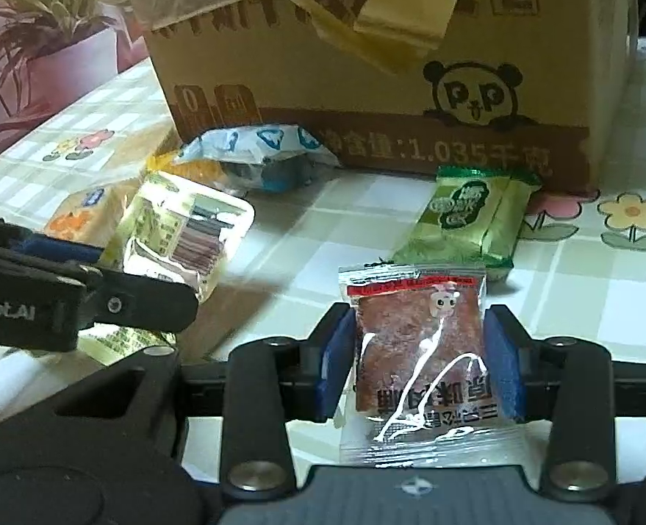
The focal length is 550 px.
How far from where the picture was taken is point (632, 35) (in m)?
0.292

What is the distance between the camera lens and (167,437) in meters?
0.081

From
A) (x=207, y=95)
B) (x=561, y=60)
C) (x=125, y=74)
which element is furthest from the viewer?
(x=125, y=74)

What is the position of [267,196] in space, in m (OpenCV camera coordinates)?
(-0.031, -0.036, 0.307)

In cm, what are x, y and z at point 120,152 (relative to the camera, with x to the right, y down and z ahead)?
(-15.2, -7.5, 38.0)

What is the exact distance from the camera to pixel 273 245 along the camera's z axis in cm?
27.2

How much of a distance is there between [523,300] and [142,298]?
5.38 inches

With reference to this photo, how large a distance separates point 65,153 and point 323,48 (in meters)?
0.328

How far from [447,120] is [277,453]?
0.692 feet

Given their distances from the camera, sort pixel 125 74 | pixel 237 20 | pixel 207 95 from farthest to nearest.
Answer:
1. pixel 125 74
2. pixel 207 95
3. pixel 237 20

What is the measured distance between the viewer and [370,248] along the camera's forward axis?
0.816 feet

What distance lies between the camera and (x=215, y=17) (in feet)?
0.948

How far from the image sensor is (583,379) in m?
0.080

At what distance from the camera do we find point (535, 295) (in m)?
0.197

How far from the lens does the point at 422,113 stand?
0.829 feet

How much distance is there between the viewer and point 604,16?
0.634ft

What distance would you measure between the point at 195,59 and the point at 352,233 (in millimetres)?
159

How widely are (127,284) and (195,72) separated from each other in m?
0.207

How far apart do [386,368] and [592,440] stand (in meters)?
0.072

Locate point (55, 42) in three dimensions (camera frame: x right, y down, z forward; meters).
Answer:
(-0.395, -0.292, 0.672)

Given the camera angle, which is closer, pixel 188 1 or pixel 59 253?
pixel 59 253

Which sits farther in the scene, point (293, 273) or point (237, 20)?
point (237, 20)

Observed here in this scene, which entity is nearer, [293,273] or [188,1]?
[293,273]
